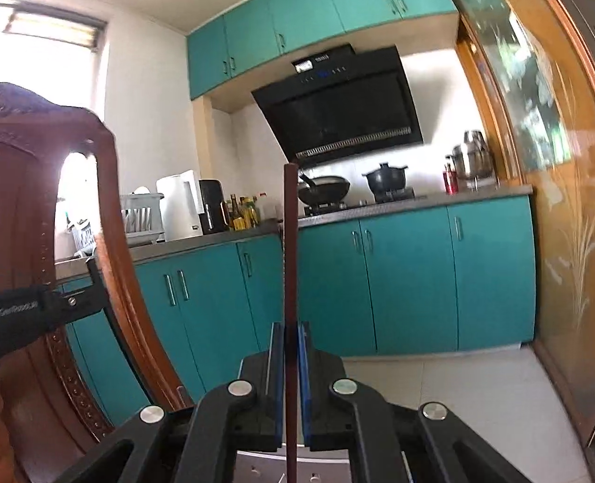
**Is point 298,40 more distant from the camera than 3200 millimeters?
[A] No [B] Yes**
[A]

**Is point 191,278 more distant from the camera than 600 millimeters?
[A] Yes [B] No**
[A]

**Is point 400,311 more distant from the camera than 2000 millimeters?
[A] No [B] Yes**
[A]

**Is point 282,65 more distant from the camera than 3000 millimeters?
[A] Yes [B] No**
[B]

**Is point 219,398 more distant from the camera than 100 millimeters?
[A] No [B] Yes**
[A]

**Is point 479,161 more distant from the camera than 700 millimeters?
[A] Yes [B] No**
[A]

